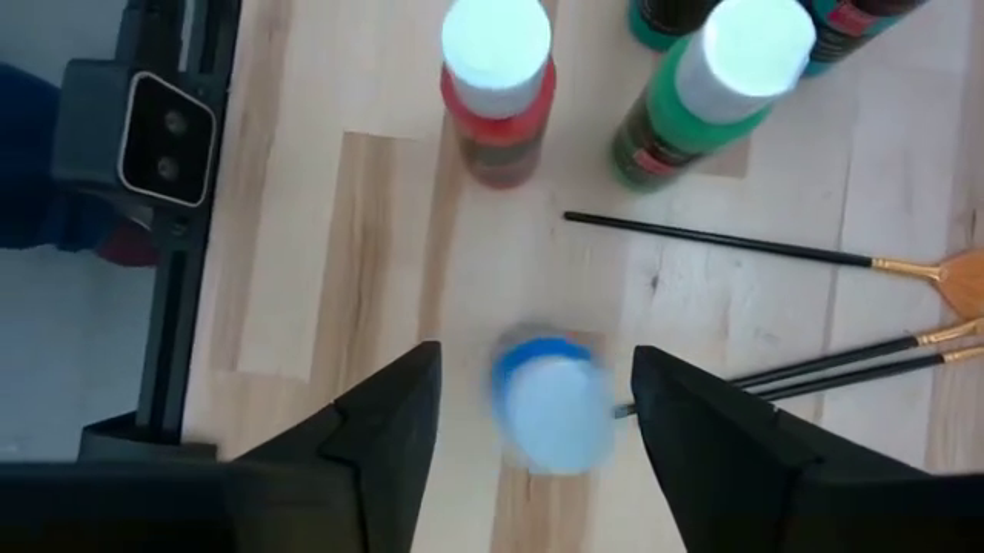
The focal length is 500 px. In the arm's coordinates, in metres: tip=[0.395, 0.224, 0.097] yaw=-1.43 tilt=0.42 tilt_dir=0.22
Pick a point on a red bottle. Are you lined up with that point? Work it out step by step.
Red bottle: pixel (495, 80)
Where the gripper would land: (526, 337)
Offset right in the picture ~ -0.011 m
Offset up in the picture ~ 0.067 m
Picture right, in the arm's axes = (cos(yaw), sin(yaw)) = (cos(-1.43), sin(-1.43)) = (0.140, -0.990)
Picture up, in the arm's axes = (-sin(yaw), cos(yaw)) = (0.990, 0.140)
Move = offset right * picture right + offset up * picture up = -0.011 * (0.140, -0.990) + 0.067 * (0.990, 0.140) = (0.065, 0.020) m
New position = tip + move = (0.395, 0.224) + (0.065, 0.020) = (0.460, 0.244) m
Length of the move = sqrt(0.065**2 + 0.020**2) = 0.068 m
Lined up (within 0.02 m)? 0.068 >= 0.02, so no
